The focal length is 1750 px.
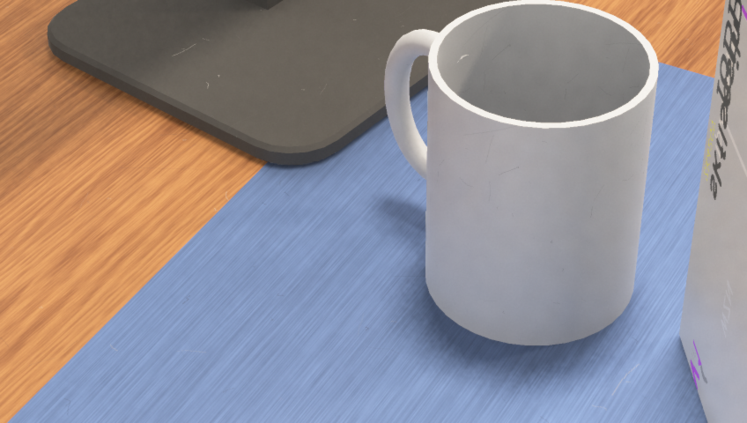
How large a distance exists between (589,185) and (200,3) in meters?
0.284

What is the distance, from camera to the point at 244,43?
80.6 cm

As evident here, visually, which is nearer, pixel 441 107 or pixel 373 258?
pixel 441 107

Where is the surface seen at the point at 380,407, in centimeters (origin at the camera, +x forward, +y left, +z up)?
(63.6, -0.3, -7.1)

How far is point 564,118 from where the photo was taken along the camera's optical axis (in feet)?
2.263

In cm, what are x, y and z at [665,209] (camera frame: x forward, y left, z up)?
(72.5, -12.1, 0.1)

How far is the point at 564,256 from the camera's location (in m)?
0.635

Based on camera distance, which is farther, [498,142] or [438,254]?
[438,254]

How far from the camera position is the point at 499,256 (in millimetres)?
638

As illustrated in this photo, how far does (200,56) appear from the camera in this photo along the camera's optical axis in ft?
2.618

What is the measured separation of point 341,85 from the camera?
0.779 metres

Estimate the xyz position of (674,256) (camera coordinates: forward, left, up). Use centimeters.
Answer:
(70.2, -12.1, -1.8)

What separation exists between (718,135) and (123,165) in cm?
27.6

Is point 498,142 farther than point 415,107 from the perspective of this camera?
No

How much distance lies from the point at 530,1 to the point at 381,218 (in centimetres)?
11.7

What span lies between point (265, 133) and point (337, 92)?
0.141ft

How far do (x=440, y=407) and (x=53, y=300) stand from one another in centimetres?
16.1

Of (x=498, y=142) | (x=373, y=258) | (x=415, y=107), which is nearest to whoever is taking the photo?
(x=498, y=142)

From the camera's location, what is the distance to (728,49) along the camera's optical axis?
57.2cm

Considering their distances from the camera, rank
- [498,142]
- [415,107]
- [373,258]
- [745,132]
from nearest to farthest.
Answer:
[745,132]
[498,142]
[373,258]
[415,107]

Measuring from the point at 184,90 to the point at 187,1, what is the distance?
0.244ft

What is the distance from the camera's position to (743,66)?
555 millimetres

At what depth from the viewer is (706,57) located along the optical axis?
2.667 feet
